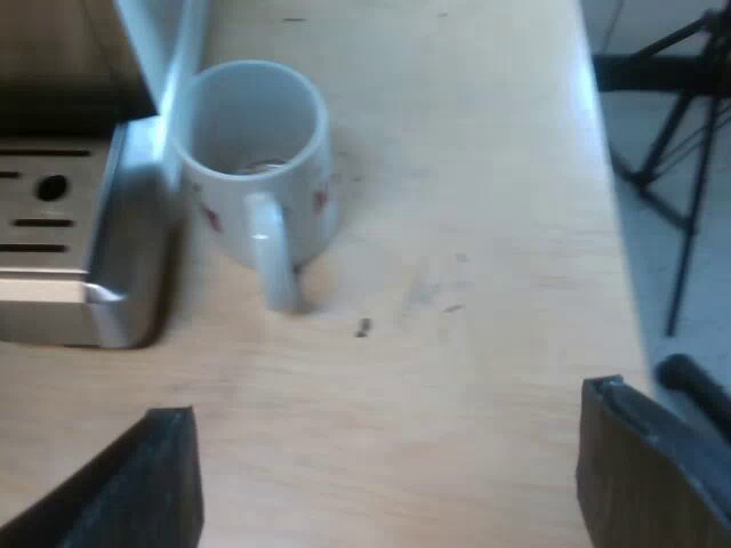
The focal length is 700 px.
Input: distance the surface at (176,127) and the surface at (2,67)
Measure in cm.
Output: About 11.7 cm
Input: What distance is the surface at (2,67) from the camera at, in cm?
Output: About 39.3 cm
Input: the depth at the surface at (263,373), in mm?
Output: About 400 mm
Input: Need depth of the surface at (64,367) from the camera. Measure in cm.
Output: About 40.0 cm
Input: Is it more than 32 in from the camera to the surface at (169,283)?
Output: No
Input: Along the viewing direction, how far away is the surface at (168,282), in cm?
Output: About 42.7 cm
